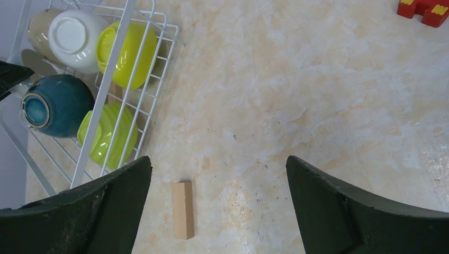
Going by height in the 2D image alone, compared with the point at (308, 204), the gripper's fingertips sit higher.
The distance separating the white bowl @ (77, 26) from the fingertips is 38 cm.
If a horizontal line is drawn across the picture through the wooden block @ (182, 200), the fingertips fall above it.
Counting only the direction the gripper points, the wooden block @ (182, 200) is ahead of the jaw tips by 5 cm.
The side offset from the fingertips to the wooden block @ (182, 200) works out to 5 cm left.
